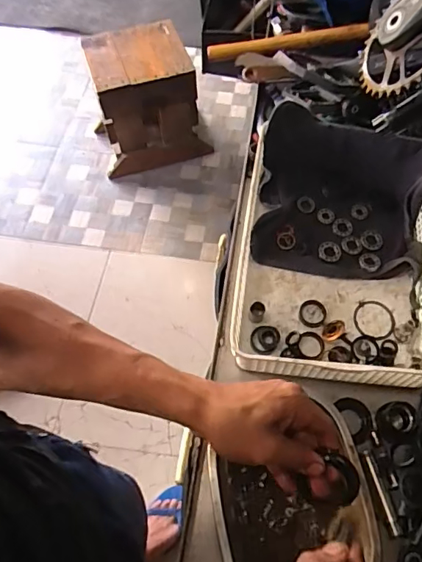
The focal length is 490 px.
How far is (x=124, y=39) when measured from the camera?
1.474 meters

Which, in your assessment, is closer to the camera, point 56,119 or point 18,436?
point 18,436

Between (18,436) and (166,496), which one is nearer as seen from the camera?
(18,436)

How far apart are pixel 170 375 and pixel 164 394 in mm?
15

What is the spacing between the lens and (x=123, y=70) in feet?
4.763

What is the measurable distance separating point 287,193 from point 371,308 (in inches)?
7.97

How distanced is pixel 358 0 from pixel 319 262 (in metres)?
0.468

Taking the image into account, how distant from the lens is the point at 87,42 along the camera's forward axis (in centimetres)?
148.7

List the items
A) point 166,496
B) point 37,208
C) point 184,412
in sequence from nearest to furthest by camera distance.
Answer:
point 184,412 → point 166,496 → point 37,208

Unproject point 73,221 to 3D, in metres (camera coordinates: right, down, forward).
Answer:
(-0.465, -0.207, 1.716)

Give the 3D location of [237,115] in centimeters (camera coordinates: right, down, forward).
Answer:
(10.6, -65.9, 189.5)

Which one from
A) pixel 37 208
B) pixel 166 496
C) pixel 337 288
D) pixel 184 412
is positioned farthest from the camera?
pixel 37 208

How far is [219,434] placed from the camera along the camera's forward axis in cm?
41.3

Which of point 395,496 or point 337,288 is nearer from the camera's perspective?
point 395,496

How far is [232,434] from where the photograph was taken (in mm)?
410

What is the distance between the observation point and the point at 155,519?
1.255 m

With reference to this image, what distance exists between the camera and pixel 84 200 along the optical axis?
5.695 feet

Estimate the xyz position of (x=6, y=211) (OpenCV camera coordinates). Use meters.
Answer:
(-0.693, -0.244, 1.740)

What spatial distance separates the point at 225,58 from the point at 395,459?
0.668 meters

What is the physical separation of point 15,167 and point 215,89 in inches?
31.74

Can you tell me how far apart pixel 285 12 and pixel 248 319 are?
0.577 meters

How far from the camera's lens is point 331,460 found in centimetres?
43.9

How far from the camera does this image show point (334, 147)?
2.136 ft
